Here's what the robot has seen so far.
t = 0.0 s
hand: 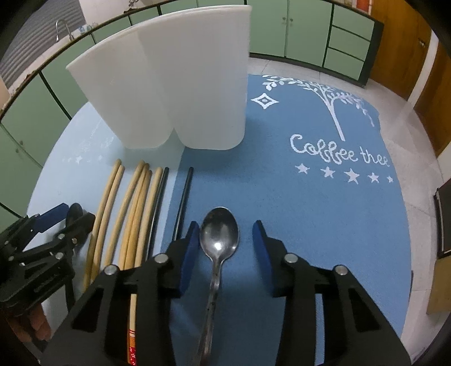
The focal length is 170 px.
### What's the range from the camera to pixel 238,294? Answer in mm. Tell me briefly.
Depth: 102 mm.

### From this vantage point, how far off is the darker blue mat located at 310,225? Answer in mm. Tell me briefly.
120 mm, roughly.

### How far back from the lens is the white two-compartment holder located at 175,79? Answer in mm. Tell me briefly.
Somewhere near 92 mm.

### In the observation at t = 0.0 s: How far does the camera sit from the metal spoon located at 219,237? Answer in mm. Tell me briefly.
I'd estimate 116 mm.

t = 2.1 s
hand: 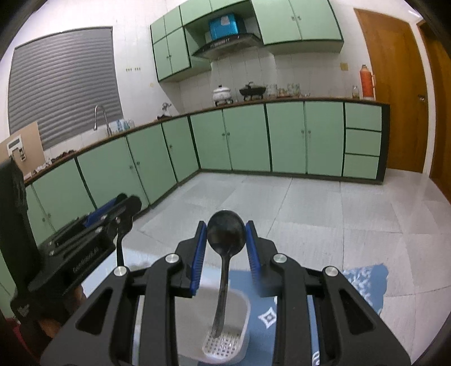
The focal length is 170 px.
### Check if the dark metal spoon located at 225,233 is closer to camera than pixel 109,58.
yep

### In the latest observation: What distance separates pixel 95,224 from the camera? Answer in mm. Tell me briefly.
That's 108 mm.

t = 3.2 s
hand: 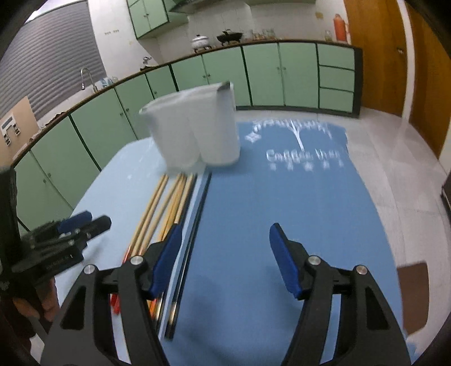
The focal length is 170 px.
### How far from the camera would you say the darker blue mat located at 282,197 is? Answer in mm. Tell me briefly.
Depth: 214 mm.

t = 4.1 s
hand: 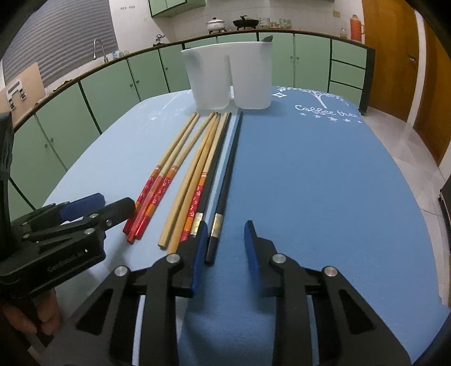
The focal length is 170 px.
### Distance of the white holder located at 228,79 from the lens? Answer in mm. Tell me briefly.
256 mm, roughly.

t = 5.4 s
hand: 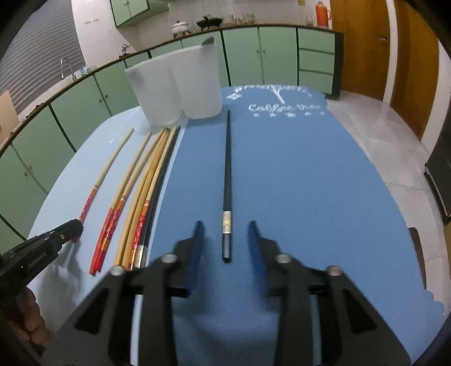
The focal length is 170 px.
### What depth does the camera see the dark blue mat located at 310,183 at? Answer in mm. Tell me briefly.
Its depth is about 154 mm.

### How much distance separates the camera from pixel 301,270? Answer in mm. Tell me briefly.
Pixel 301,270 sits about 68 mm away.

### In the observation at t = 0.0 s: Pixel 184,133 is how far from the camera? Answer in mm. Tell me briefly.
I'd estimate 149 mm.

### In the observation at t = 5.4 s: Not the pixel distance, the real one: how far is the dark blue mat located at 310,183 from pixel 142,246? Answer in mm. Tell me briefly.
~164 mm

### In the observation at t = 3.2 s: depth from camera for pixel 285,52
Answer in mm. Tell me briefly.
The camera is 1200 mm from pixel 285,52.

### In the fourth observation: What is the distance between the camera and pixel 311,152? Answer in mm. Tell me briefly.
The depth is 184 mm.

